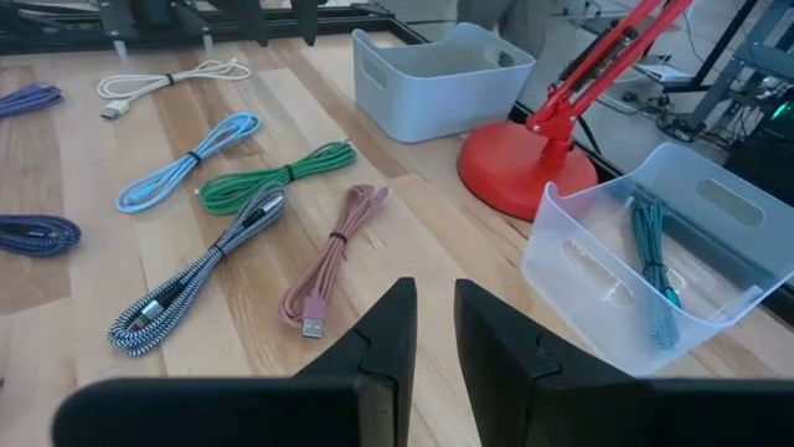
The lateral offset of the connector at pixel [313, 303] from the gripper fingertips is 0.07 m left.
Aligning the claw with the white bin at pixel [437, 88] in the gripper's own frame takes 0.03 m right and 0.04 m up.
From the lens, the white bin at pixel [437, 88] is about 0.41 m away.
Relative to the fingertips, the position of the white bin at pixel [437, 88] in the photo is higher.
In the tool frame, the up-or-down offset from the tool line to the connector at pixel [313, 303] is 0.09 m down.
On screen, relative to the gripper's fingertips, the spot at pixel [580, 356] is lower.
